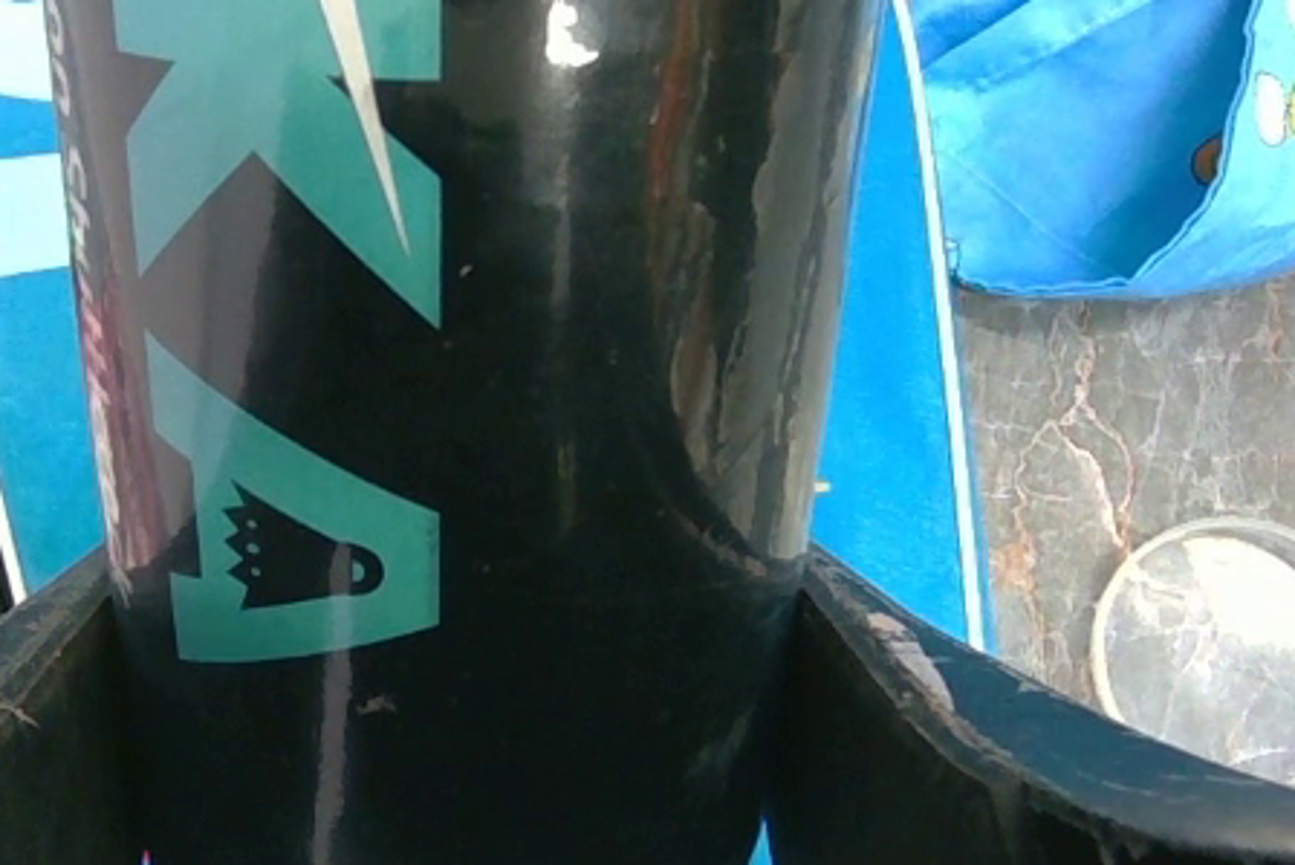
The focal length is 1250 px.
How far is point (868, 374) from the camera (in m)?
0.286
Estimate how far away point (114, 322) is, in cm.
9.1
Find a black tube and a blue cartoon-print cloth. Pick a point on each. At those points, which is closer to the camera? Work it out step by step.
Black tube: at (461, 308), depth ~ 8.0 cm
Blue cartoon-print cloth: at (1261, 24), depth ~ 27.9 cm
Compare the depths: 8.0 < 27.9
Closer: black tube
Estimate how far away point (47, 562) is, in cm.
27.1
